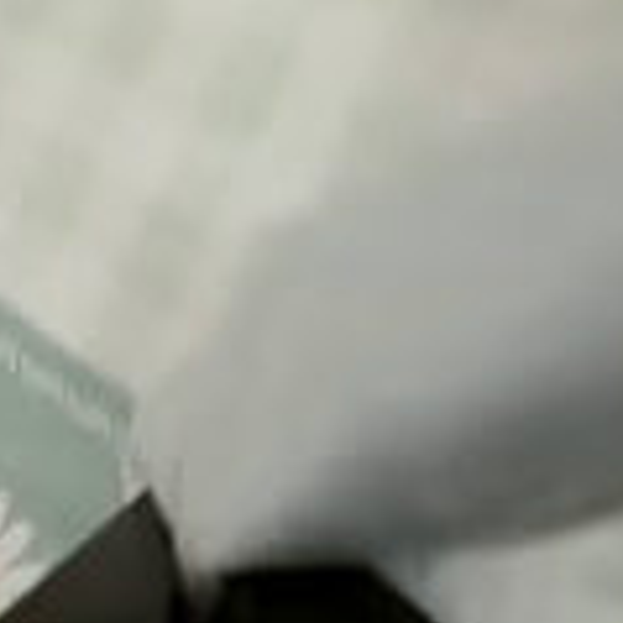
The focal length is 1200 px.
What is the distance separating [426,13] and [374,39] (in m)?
0.03

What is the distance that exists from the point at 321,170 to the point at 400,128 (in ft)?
0.13

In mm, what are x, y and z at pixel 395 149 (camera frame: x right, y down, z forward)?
(35, -68, 506)

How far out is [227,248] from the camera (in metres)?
0.54

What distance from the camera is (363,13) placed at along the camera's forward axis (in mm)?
527

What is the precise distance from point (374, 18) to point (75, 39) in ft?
0.57

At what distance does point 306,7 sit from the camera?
54.2cm

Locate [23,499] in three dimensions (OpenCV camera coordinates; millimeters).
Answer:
(-138, 91, 569)

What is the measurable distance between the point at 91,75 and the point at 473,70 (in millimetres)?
207

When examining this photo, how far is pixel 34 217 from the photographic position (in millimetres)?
602

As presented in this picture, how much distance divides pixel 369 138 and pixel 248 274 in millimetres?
80

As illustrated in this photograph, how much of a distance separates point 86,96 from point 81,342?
128 mm

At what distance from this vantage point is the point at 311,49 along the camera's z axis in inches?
21.09

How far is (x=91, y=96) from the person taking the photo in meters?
0.60

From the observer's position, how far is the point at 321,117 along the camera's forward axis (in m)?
0.53

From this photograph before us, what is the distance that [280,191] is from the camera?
53.1 cm

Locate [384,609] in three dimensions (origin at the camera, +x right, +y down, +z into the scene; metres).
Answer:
(0.009, 0.036, 0.147)

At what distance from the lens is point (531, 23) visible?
48.7cm
